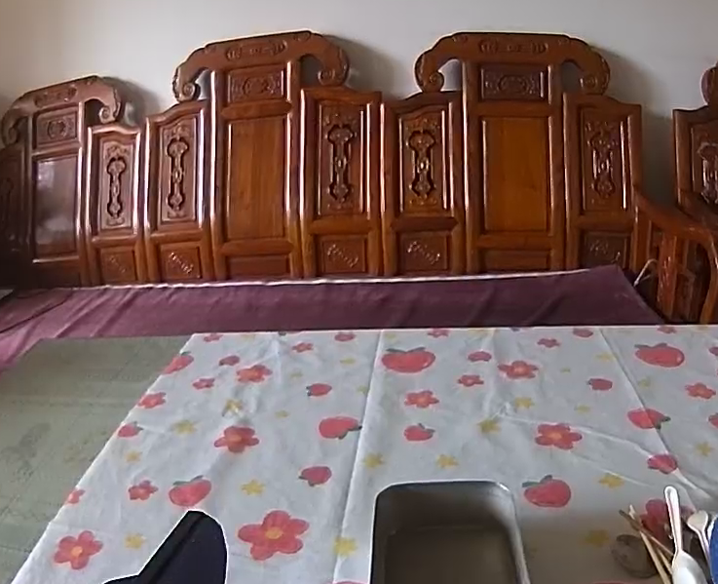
Find the depth of the spot at pixel [114, 362]. Report lengths in metres. Leave out the unit.

0.96

Find the depth of the spot at pixel [179, 412]. Report lengths in metres. Leave out the unit.

0.79

Find the depth of the spot at pixel [704, 317]. Report lengths in metres. Leave out the unit.

1.00

Find the depth of the spot at pixel [712, 7]. Report lengths in metres. Leave out the unit.

1.37

Find the depth of the spot at pixel [254, 167]. Report lengths in metres. Leave out the unit.

1.65

Find the depth of the spot at pixel [293, 260]. Report lengths in metres. Leave out the unit.

1.66

Range to the spot at pixel [557, 14]? Report lengths in metres. Leave out the unit.

1.47

